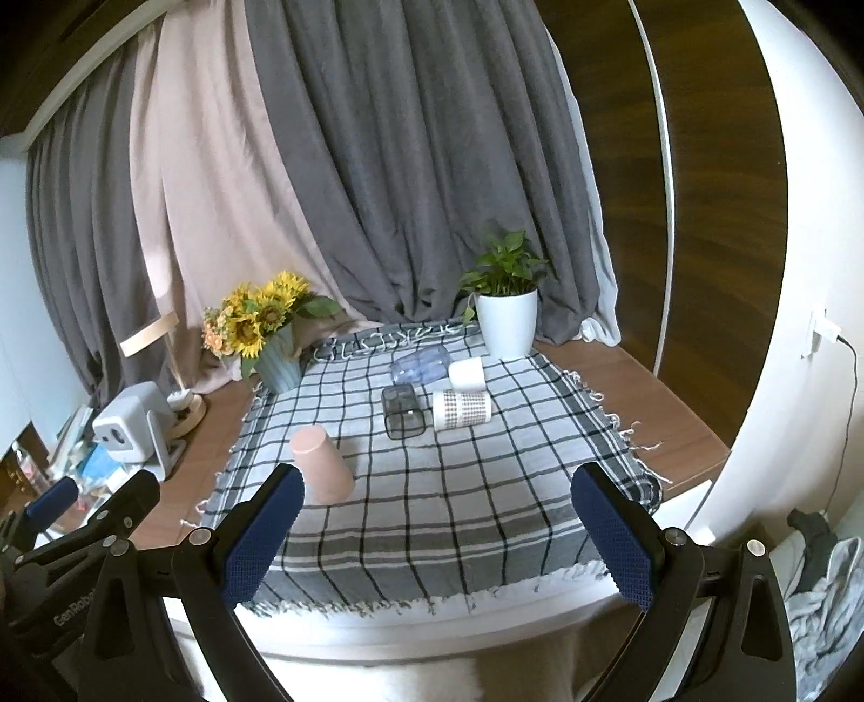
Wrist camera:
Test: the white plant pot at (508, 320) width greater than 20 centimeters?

No.

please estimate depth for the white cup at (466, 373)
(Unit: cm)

Looks like 61.0 centimeters.

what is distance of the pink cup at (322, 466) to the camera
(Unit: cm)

Maybe 41.6 centimeters.

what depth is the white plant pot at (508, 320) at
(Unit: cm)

Maybe 66.9 centimeters.

